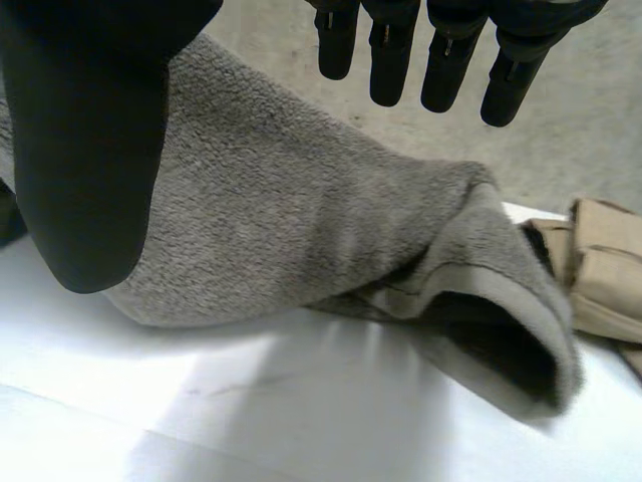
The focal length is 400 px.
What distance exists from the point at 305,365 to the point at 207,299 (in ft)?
0.19

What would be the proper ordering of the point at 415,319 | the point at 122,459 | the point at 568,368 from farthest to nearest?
1. the point at 415,319
2. the point at 568,368
3. the point at 122,459

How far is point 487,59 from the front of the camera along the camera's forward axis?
556 mm

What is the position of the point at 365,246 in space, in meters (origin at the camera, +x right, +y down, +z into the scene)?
(0.027, 0.005, 0.223)

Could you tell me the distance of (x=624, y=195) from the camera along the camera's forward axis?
593 mm

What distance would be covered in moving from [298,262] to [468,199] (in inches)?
4.27

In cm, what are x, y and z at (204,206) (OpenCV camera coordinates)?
(-5.4, -1.5, 19.0)

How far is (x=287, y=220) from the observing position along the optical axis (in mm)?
208

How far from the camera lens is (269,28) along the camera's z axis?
1.944ft

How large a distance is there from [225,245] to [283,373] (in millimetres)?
68

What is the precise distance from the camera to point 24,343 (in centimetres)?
17.4

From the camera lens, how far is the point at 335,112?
24.50 inches

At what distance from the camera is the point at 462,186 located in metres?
0.24

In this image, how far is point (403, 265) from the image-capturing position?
0.764 ft

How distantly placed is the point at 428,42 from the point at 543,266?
0.37m

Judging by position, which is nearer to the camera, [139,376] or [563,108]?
[139,376]

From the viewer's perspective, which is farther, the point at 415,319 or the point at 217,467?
the point at 415,319

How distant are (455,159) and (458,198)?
41.4 centimetres

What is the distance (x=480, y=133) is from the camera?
1.951ft

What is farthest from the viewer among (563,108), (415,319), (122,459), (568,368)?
(563,108)

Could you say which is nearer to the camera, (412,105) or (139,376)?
(139,376)

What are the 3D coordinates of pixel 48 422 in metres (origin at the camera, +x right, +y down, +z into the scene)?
(-0.101, 0.069, 0.147)

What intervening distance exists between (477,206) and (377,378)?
110 mm
